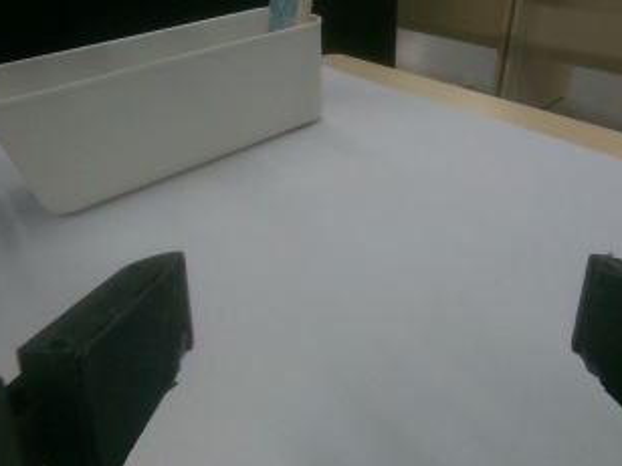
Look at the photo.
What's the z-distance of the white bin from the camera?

~31.8cm

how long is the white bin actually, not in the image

~25.8cm

